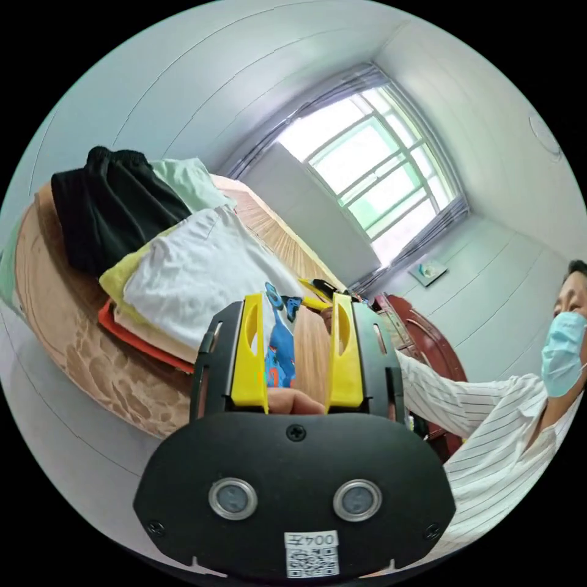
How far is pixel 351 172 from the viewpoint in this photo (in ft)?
8.334

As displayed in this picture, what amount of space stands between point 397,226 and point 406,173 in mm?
1125

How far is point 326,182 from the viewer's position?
8.497ft

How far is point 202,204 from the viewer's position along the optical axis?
56.5cm

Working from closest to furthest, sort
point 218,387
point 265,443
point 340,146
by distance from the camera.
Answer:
point 265,443 < point 218,387 < point 340,146

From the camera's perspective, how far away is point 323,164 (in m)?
2.493

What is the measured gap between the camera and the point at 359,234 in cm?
302.8

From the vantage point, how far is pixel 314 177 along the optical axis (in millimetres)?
2537

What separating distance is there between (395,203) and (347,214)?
1119 millimetres

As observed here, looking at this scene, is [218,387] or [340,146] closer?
[218,387]

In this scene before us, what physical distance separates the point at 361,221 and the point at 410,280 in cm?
154.3

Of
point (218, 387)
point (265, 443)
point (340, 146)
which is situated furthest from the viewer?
point (340, 146)

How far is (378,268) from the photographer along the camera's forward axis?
3414mm

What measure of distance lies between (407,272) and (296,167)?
2975 millimetres

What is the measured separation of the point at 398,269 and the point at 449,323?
5.451 feet

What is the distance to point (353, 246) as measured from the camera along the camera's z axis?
314.6cm

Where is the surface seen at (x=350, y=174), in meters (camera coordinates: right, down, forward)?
(0.992, -2.255, 2.557)

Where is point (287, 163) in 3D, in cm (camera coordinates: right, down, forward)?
(-13.7, -232.7, 242.7)

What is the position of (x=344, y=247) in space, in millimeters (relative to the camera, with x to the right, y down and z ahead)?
(952, -995, 3167)

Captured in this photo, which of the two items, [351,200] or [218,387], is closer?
[218,387]

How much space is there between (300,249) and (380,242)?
7.988 ft

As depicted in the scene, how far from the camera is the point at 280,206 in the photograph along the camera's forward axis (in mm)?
2813
